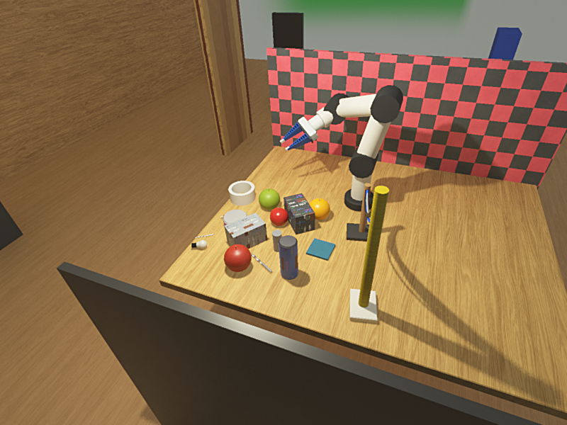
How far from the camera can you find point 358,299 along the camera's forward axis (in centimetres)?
89.3

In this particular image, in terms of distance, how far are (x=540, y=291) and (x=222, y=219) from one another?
3.221ft

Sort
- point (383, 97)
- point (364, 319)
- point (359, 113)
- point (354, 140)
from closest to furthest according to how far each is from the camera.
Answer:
1. point (364, 319)
2. point (383, 97)
3. point (359, 113)
4. point (354, 140)

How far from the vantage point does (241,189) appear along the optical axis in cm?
134.8

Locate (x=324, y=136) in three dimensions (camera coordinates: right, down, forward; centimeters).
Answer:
(18.1, -33.9, 152.6)

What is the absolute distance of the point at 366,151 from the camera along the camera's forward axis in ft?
3.612

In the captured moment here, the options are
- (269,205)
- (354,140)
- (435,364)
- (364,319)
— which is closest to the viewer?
(435,364)

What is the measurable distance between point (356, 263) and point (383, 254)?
93 millimetres

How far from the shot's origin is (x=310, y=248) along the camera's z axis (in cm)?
108.6

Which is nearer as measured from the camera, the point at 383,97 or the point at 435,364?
the point at 435,364

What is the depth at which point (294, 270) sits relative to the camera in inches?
38.41

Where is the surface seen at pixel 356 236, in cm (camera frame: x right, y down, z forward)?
(23.7, 7.9, 110.7)

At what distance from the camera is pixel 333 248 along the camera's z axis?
1.085 meters

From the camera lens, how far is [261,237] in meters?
1.111

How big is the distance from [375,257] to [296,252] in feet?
0.779

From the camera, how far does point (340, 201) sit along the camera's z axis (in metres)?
1.284

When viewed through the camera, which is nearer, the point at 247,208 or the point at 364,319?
the point at 364,319

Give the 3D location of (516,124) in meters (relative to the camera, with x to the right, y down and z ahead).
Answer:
(0.823, -0.312, 1.213)

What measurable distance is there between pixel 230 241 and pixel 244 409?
1.562 feet

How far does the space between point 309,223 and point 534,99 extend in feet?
2.829

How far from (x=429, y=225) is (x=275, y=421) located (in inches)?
30.31

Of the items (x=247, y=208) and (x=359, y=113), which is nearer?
(x=359, y=113)

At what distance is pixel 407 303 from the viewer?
36.11 inches
